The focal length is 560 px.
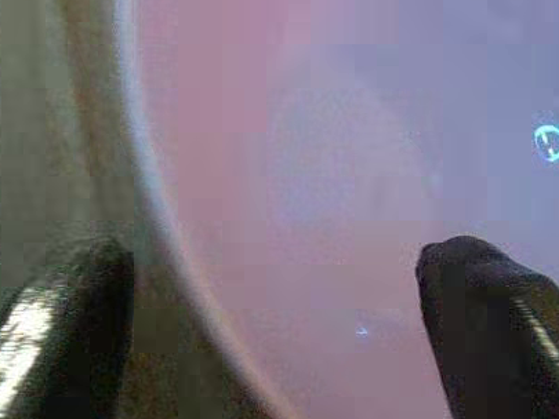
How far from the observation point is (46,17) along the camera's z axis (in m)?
0.132

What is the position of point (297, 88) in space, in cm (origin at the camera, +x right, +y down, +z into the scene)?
(0.4, -2.9, 13.5)

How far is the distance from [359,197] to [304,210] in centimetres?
1.5

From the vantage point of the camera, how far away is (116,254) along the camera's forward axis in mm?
86

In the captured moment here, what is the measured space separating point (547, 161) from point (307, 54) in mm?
71

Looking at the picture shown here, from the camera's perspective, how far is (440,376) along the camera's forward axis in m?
0.092

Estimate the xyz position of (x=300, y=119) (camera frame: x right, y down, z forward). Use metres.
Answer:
(0.005, -0.021, 0.134)

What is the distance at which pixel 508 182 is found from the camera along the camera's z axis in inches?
5.80

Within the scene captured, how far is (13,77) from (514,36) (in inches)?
4.98

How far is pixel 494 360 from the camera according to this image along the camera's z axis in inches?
2.91

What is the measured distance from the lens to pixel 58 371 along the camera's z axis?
0.063m

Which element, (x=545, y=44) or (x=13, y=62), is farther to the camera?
(x=545, y=44)

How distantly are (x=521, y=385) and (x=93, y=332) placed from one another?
0.181ft

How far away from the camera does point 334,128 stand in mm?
137

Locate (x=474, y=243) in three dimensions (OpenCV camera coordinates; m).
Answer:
(0.032, 0.006, 0.094)

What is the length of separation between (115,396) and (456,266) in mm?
56

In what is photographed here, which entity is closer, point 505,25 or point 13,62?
point 13,62

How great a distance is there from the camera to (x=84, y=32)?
13.3 centimetres

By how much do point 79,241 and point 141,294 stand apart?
0.63 inches

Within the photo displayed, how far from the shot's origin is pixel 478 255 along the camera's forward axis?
8.6 cm
